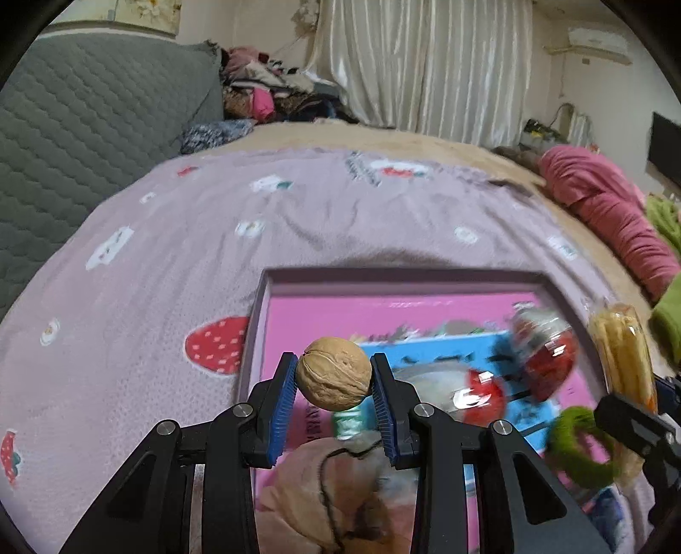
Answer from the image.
In this image, pixel (459, 335) is behind pixel (171, 478) by roughly 155 mm.
Pixel (274, 119) lies at roughly 1241 mm from the camera.
The depth offset of pixel (207, 278) relative to pixel (214, 414) is 85 mm.
The Euclidean distance from pixel (459, 335) to pixel (274, 119) measures 1528 mm.
Pixel (214, 414) and pixel (207, 278) sit about 132 mm from each other.
